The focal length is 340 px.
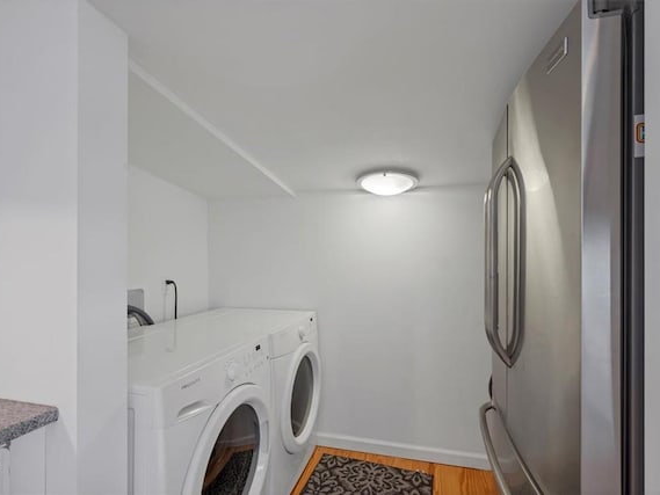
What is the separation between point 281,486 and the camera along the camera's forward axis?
1.66m

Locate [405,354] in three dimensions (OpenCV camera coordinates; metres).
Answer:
(0.50, 0.70, 2.22)

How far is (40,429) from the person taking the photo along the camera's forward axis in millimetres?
775

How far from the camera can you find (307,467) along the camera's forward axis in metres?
2.09

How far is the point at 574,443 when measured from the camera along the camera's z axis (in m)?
0.63

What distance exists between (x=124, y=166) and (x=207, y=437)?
0.82 m

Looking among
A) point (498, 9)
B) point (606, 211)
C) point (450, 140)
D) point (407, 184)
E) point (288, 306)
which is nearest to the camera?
point (606, 211)

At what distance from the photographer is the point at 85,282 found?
784 millimetres

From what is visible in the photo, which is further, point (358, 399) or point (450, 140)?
point (358, 399)

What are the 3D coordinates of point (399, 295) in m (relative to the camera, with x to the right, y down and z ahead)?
(0.46, 0.31, 2.23)

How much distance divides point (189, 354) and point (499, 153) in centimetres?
131

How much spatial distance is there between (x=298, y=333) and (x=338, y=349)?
523 millimetres

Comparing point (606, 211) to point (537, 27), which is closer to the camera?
point (606, 211)

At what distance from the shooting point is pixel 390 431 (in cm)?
224

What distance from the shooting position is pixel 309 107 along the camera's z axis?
126 cm

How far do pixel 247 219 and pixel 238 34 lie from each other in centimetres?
162

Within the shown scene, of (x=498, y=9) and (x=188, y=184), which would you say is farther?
(x=188, y=184)

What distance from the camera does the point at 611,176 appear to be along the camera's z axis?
60 centimetres

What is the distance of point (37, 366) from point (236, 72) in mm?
938

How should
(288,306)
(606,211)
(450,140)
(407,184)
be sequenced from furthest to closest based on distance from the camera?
(288,306)
(407,184)
(450,140)
(606,211)

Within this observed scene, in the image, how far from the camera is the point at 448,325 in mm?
2154

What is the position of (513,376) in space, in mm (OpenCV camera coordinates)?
(543, 381, 996)

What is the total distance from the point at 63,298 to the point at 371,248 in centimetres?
173
